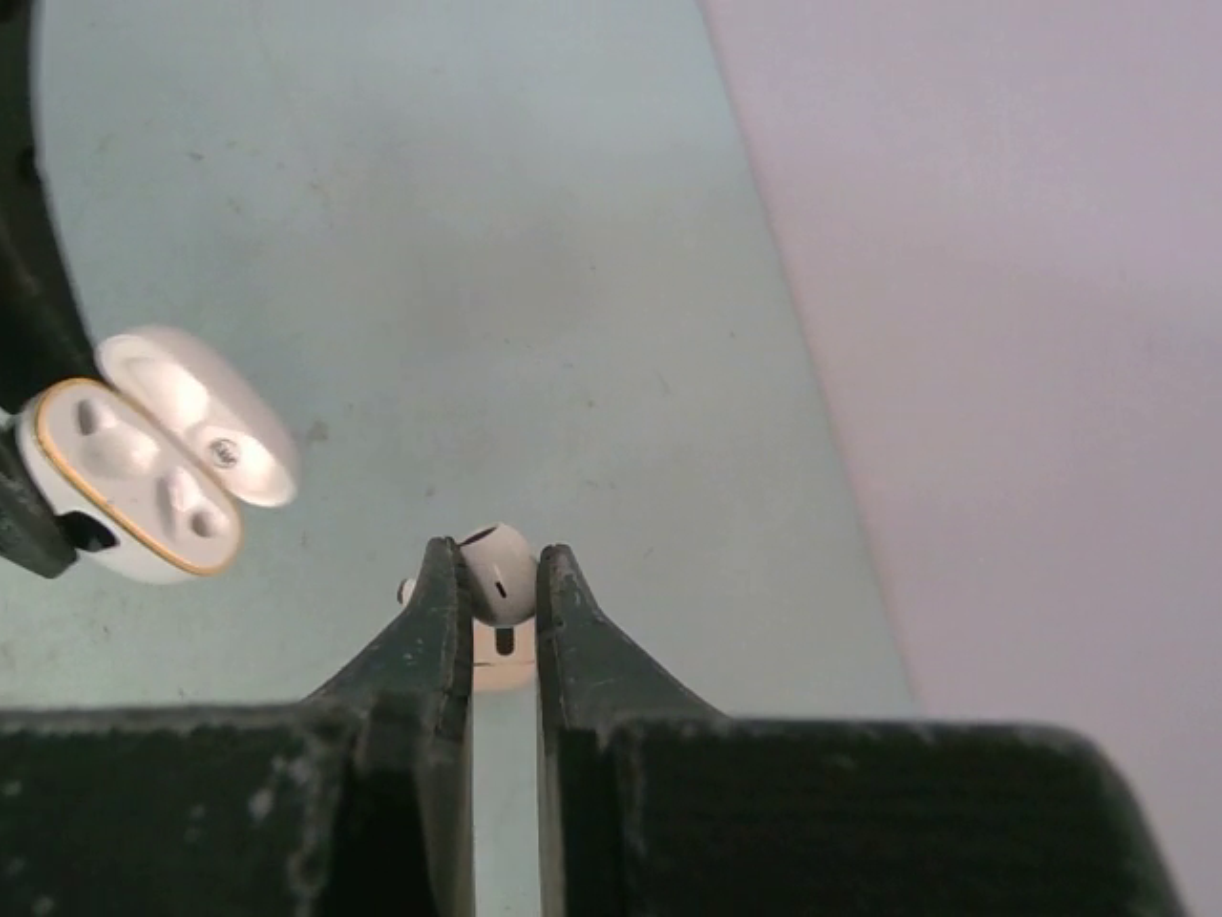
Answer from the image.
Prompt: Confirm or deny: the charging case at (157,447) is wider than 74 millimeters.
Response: No.

